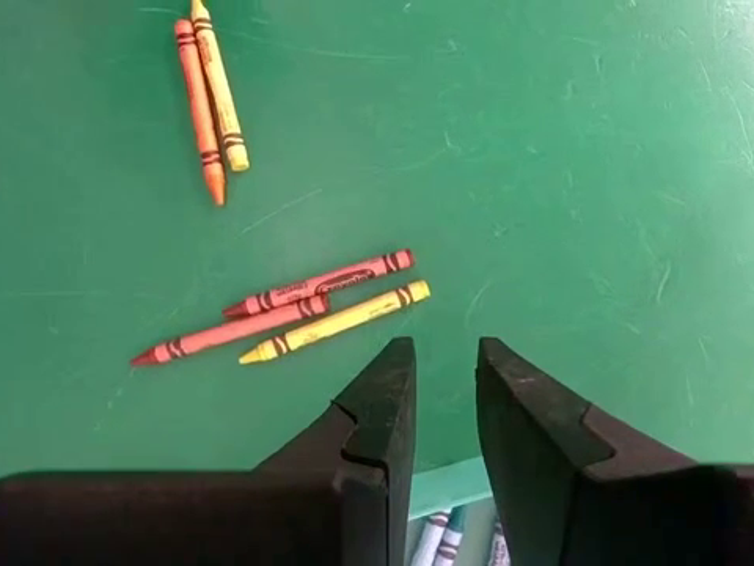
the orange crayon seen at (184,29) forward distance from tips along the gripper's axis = 175 mm
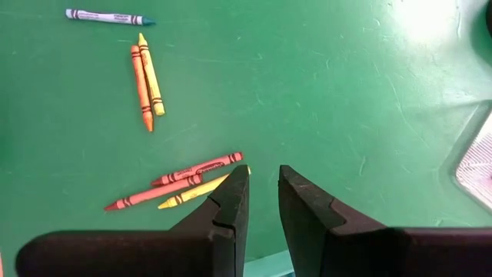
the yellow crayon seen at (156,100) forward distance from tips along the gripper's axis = 149 mm
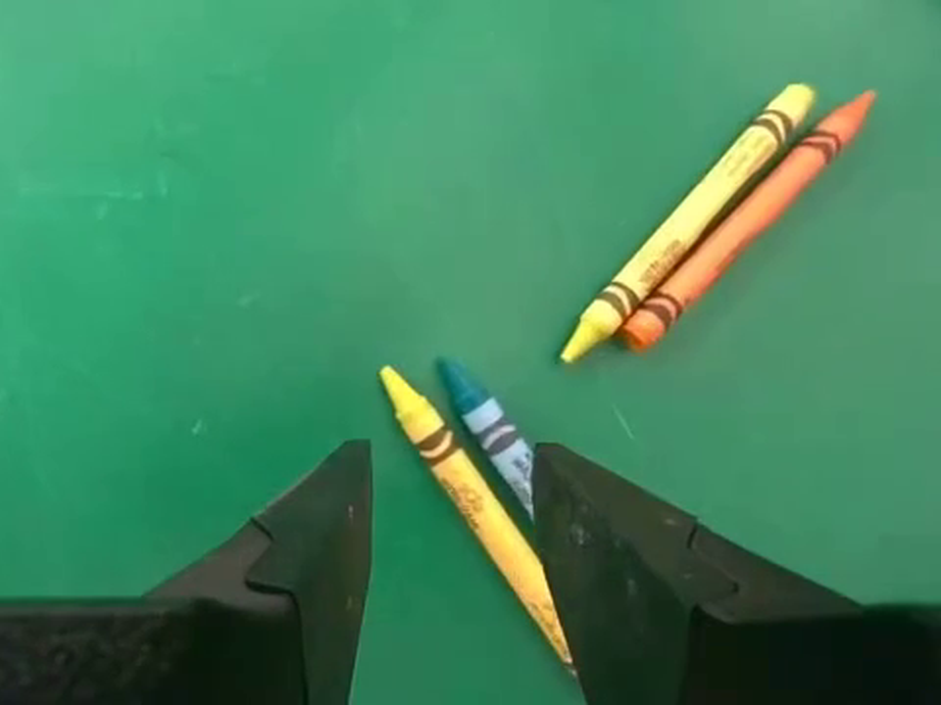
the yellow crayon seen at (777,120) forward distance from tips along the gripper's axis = 69 mm
